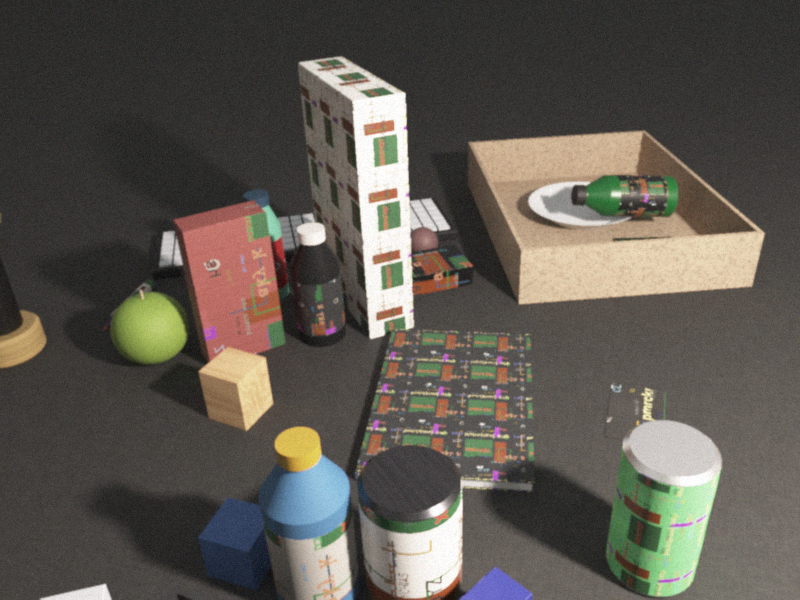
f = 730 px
Q1. how far away is the bottle at (628, 195) from pixel (371, 521)
Report lengths in centimeters. Round it. Spell it out.
A1. sixty-nine centimetres

Q2. nearer the camera? the box at (361, 187) or the bottle at (628, 195)
A2. the box

Q3. Of the ball at (423, 239) and pixel (661, 475), which lies nearer to the camera?
A3. pixel (661, 475)

Q4. depth of the cube at (236, 544)
Report lengths in centimeters. Round it. Spell it out.
A4. fifty-five centimetres

Q5. Give the depth of pixel (519, 194) relative to the camera. Report lengths in centimeters. Round it. Spell it out.
A5. one hundred twenty-one centimetres

Q6. distance from camera to pixel (427, 345)? Report lengths in centimeters. Round it. Spell it out.
A6. eighty-three centimetres

Q7. Which is further into the scene, pixel (46, 416) or pixel (442, 584)?
A7. pixel (46, 416)

